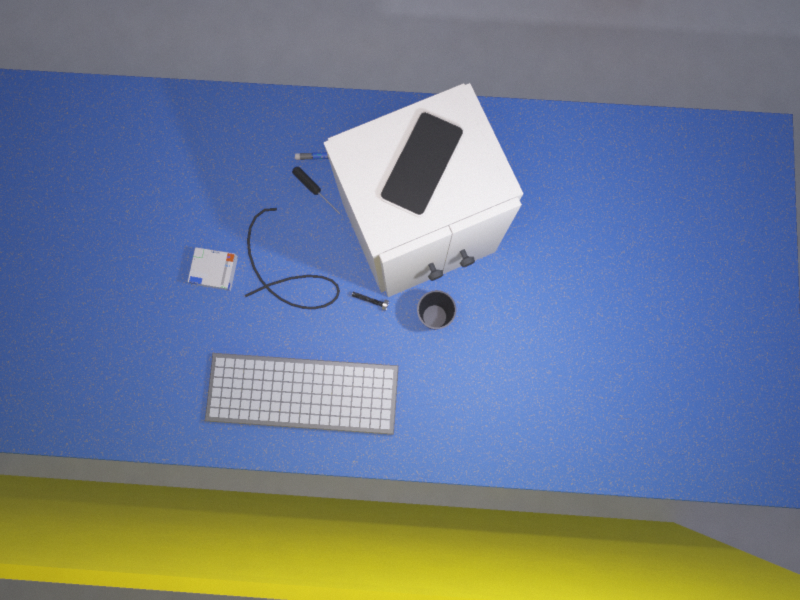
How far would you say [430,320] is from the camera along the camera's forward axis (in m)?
1.264

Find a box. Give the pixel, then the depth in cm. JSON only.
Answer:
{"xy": [212, 269], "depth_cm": 126.3}

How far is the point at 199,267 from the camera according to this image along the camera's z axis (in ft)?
4.148

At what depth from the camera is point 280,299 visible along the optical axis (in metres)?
1.272

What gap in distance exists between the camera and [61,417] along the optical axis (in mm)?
1244

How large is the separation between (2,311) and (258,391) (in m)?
0.537

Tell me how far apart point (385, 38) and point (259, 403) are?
134.3cm

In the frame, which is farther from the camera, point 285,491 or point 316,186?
point 285,491

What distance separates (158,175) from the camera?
4.344ft

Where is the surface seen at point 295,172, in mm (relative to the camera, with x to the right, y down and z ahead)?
(-209, -255, 1303)

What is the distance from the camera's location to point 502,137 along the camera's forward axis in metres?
1.330

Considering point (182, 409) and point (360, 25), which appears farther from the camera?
point (360, 25)

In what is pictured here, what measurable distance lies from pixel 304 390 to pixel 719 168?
3.075ft

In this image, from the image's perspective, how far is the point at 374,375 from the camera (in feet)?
4.049

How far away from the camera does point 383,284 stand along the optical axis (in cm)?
121.1

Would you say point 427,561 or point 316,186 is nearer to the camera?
point 427,561

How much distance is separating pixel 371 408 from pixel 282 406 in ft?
0.550

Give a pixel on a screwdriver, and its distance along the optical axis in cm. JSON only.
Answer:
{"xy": [310, 184], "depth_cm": 129.8}

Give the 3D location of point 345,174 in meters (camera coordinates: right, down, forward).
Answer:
(-0.084, -0.193, 1.001)
